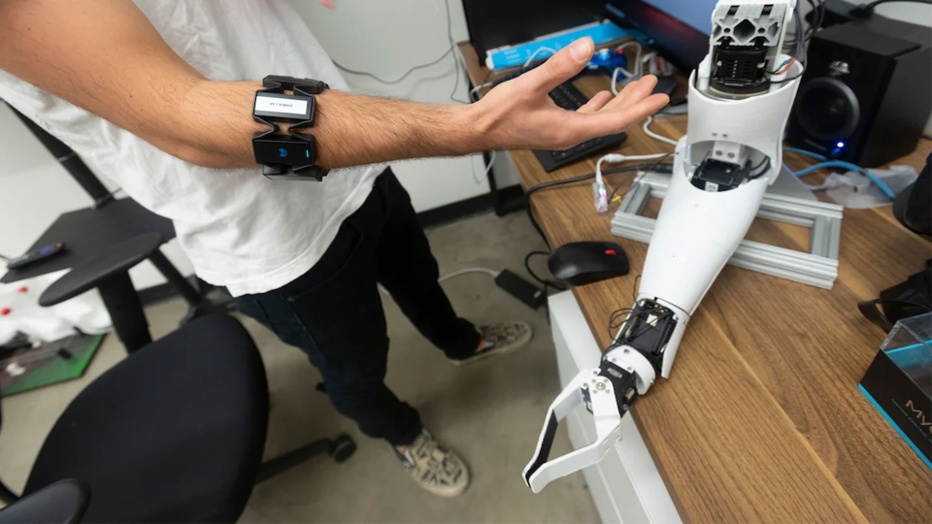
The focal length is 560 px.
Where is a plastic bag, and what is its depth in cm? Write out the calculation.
Position in the image: (864, 187)
Endpoints: (807, 186), (917, 177)
Span in the image = sqrt((917 - 807)**2 + (186 - 177)**2) = 110 px
Actual span ~ 18.6 cm
Depth = focal length * actual span / span in the image = 560 * 18.6 / 110 = 94.7 cm
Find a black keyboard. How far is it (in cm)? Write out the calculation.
Position in the image: (583, 148)
Endpoints: (572, 83), (576, 161)
Span in the image = sqrt((576 - 572)**2 + (161 - 83)**2) = 78 px
Actual span ~ 15.6 cm
Depth = focal length * actual span / span in the image = 560 * 15.6 / 78 = 112.0 cm
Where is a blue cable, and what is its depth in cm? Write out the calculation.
Position in the image: (839, 165)
Endpoints: (783, 149), (895, 193)
Span in the image = sqrt((895 - 783)**2 + (193 - 149)**2) = 120 px
Actual span ~ 19.9 cm
Depth = focal length * actual span / span in the image = 560 * 19.9 / 120 = 92.9 cm
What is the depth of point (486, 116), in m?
0.724
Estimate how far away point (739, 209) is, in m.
0.809
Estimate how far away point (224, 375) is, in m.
1.226
